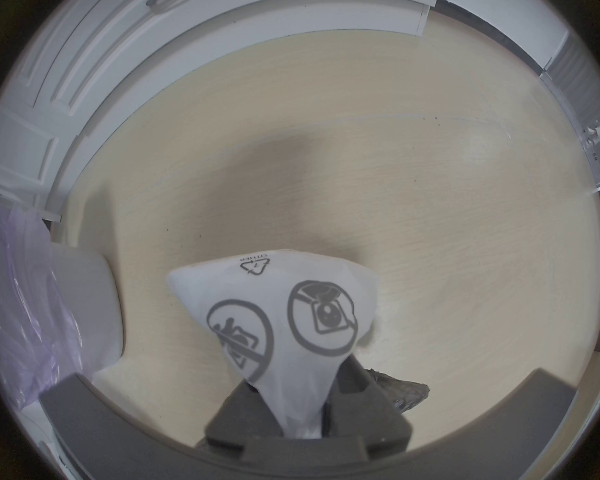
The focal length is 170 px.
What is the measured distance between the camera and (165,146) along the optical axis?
0.163 m

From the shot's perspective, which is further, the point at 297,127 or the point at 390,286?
the point at 297,127

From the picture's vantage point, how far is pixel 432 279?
0.106 metres

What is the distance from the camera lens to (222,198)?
5.41 inches

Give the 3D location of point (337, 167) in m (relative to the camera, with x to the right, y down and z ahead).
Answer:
(0.030, -0.059, 0.128)

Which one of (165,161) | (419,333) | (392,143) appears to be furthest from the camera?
(165,161)

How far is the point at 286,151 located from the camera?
136mm

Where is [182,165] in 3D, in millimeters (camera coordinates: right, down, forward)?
(-127, -80, 151)

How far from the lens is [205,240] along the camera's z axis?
13.4 cm

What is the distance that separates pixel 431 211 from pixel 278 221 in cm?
12.4

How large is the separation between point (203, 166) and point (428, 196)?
20.9cm

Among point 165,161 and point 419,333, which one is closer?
point 419,333

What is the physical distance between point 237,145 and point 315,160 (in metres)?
0.078

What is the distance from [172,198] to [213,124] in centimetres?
9.4

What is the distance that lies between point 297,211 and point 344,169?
0.052 meters

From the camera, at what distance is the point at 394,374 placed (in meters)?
0.099

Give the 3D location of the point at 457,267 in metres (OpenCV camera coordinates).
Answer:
(0.128, 0.022, 0.104)

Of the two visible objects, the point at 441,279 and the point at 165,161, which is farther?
the point at 165,161

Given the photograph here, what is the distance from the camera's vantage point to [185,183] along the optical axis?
0.481 ft

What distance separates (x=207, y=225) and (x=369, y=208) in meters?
0.135

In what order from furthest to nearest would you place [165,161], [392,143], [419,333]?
[165,161], [392,143], [419,333]

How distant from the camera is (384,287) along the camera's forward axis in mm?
111

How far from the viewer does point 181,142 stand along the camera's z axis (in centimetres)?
15.8
